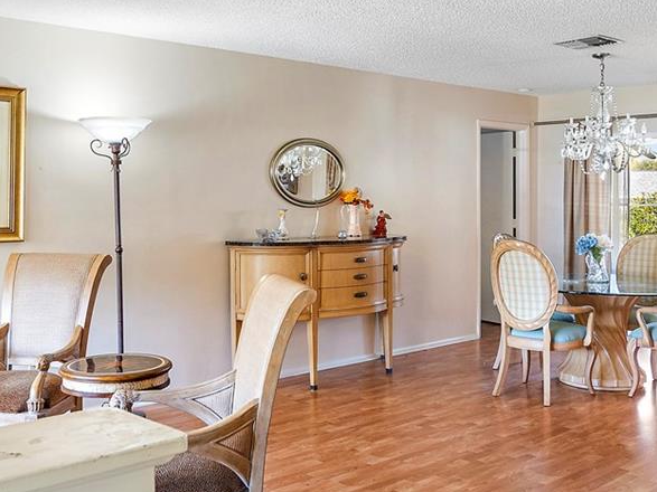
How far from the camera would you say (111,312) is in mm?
4892

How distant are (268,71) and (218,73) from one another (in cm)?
43

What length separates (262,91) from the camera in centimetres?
569

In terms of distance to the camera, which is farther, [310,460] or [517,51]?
[517,51]

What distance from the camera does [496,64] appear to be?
5986 millimetres

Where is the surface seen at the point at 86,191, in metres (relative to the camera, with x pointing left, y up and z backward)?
(1.40, 0.33, -4.82)

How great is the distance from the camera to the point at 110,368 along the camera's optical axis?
11.4 ft

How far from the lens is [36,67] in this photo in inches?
179

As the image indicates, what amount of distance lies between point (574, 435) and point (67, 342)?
2.65 meters

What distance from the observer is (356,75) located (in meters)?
6.32

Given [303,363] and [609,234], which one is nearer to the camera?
[303,363]

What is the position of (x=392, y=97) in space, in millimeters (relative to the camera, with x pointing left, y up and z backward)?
(-510, 1207, -6596)

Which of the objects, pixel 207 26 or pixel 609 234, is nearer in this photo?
pixel 207 26

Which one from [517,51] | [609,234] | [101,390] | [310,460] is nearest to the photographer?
[101,390]

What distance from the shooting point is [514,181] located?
809cm

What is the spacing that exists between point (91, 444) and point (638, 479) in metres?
3.31

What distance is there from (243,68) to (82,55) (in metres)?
1.19

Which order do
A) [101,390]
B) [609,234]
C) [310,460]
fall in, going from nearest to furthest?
[101,390]
[310,460]
[609,234]

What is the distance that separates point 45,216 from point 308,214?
6.65 feet

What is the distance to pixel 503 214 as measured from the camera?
323 inches

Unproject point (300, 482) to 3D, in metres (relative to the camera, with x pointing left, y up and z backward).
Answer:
(0.12, -1.04, -3.76)

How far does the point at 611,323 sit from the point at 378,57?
8.02 ft

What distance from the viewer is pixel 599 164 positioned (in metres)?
6.11
